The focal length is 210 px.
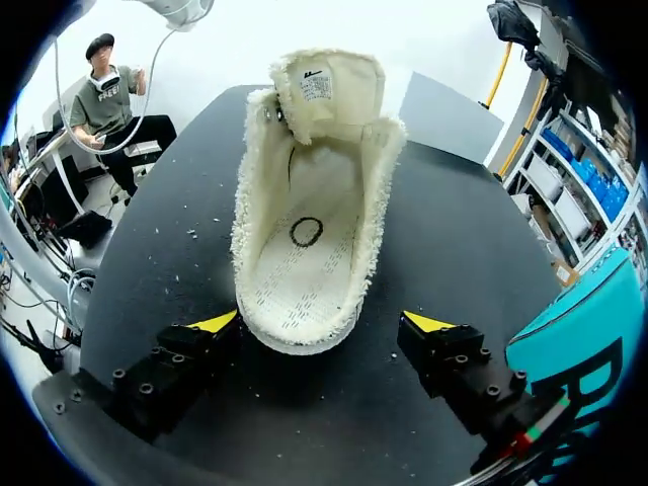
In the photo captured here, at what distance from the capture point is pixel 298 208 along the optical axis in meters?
0.17

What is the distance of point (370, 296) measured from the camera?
0.15 metres

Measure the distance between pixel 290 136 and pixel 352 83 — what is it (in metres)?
0.07

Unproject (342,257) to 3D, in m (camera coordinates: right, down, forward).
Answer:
(0.013, 0.012, 0.151)

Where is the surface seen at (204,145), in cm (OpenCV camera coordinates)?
(-17.1, -13.6, 24.5)

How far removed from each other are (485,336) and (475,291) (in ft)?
0.16

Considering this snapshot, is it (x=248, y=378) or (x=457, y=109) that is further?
(x=457, y=109)

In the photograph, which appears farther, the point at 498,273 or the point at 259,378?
the point at 498,273

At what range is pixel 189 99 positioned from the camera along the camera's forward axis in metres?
1.06

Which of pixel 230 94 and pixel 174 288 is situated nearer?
pixel 174 288

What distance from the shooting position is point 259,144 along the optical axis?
0.11m

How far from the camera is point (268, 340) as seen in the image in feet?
0.29

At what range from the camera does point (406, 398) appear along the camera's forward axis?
10.4 cm

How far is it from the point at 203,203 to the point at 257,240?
100 millimetres

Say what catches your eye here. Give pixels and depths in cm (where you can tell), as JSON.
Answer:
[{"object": "shoebox", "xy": [573, 345]}, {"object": "shoe", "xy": [314, 234], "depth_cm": 16.0}]

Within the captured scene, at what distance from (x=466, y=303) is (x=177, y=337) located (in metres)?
0.21

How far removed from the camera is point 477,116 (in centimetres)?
31.0

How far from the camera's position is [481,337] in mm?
60
